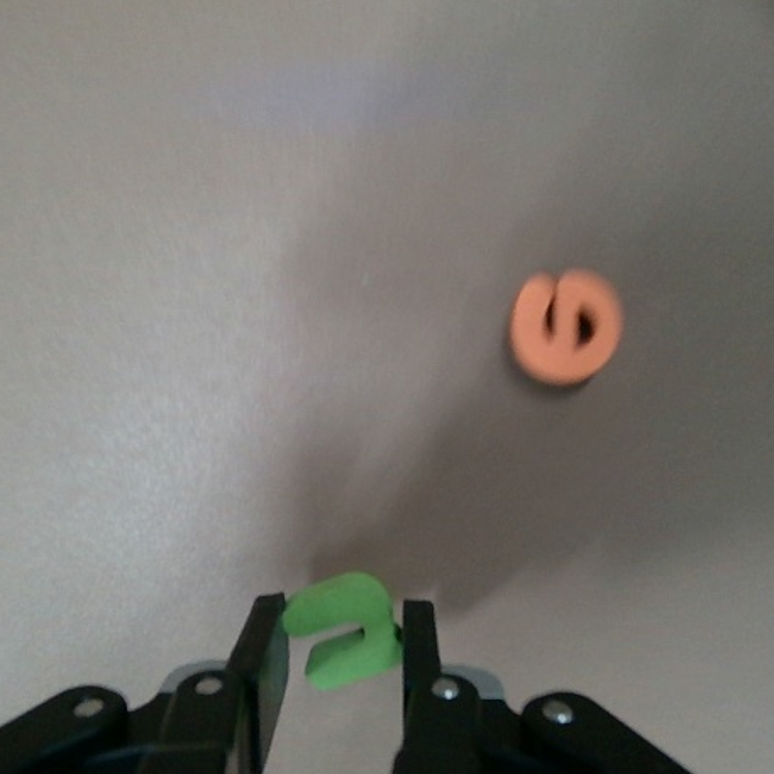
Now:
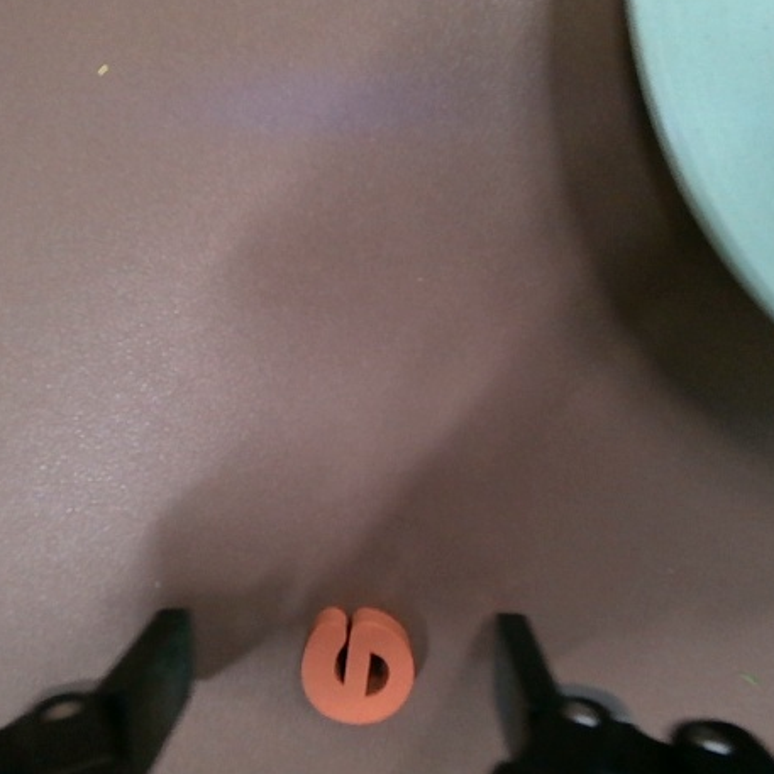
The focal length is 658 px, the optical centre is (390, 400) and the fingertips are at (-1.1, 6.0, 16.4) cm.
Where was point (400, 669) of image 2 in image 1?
[610, 315]
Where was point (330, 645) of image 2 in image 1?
[536, 308]
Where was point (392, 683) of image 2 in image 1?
[603, 328]
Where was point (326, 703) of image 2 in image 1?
[540, 360]
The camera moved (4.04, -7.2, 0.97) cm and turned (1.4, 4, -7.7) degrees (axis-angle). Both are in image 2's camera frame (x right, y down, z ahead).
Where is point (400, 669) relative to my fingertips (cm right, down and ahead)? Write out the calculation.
In image 1: (610, 315)
Lens distortion: small
Without the rotation = (610, 315) rotated by (-1.4, -4, 7.7) degrees = (568, 359)
Shift in y = 359 - 669 = -310 px
Pixels from centre = 359 - 400 = -41 px
Depth = (focal length * move down - pixels from centre * move ahead) / shift = (658 * (-7.2) - (-41) * 0.97) / (-310) = (-4737.6 - (-39.77)) / (-310) = -4697.83 / (-310) = 15.2 cm
Right of the camera = (x - centre x) * depth / focal length = (400 - 390) * 15.2 / 658 = 0.2 cm
Down from the camera = (y - centre y) * depth / focal length = (669 - 400) * 15.2 / 658 = 6.2 cm
From the fingertips = (right, down, depth) - fingertips = (0.2, 6.2, 15.2) - (-1.1, 6.0, 16.4) = (1.3, 0.2, -1.2) cm
Between the fingers? yes
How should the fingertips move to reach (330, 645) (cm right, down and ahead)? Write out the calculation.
In image 1: (536, 308)
Lens distortion: small
Without the rotation = (536, 308) rotated by (-1.4, -4, 7.7) degrees = (498, 342)
Shift in y = 342 - 645 = -303 px
Pixels from centre = 342 - 400 = -58 px
Depth = (focal length * move down - pixels from centre * move ahead) / shift = (658 * (-7.2) - (-58) * 0.97) / (-303) = (-4737.6 - (-56.26)) / (-303) = -4681.34 / (-303) = 15.4 cm
Right of the camera = (x - centre x) * depth / focal length = (330 - 390) * 15.4 / 658 = -1.4 cm
Down from the camera = (y - centre y) * depth / focal length = (645 - 400) * 15.4 / 658 = 5.7 cm
From the fingertips = (right, down, depth) - fingertips = (-1.4, 5.7, 15.4) - (-1.1, 6.0, 16.4) = (-0.3, -0.3, -1.0) cm
Between the fingers? yes
